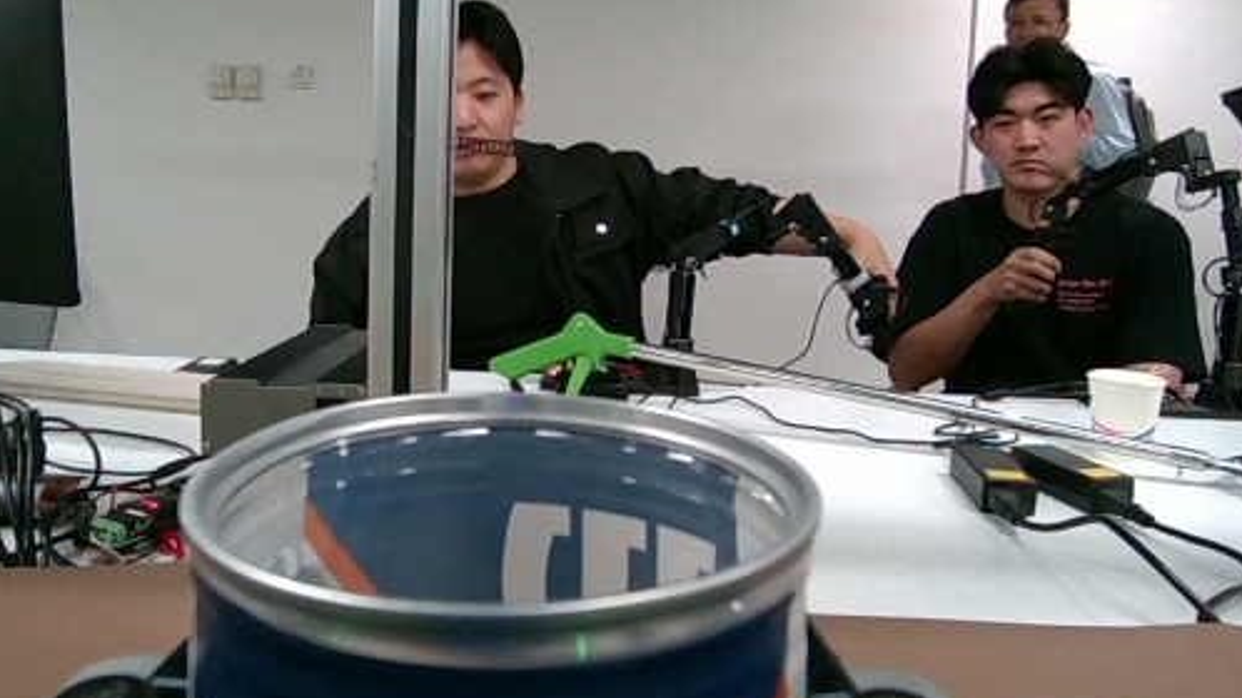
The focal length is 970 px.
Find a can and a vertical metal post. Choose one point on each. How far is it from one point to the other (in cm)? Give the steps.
Can: pixel (502, 619), depth: about 8.2 cm
Vertical metal post: pixel (422, 355), depth: about 53.6 cm
Gap in the image plane: about 8.4 cm
Depth gap = 53.6 - 8.2 = 45.4 cm
Distance = sqrt(gap in the image plane^2 + depth gap^2) = sqrt(8.4^2 + 45.4^2) = 46.2 cm
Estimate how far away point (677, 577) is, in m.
0.14
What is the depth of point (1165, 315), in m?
1.48
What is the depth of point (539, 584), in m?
0.15
